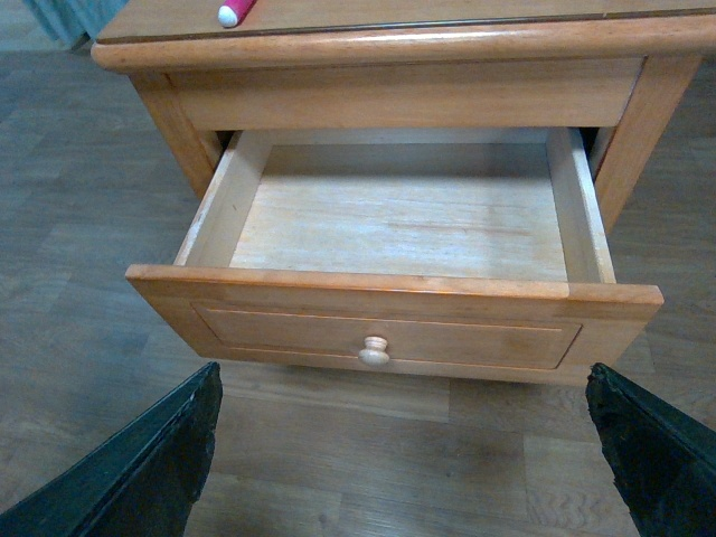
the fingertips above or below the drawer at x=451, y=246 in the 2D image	below
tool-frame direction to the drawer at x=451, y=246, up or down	down
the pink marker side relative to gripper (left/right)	left
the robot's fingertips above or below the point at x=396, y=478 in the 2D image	above
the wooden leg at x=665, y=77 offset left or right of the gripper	right: 21.3 cm
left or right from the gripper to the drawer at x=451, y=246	right
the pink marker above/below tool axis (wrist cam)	up: 6.8 cm
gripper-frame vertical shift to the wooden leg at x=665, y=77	up: 3.3 cm
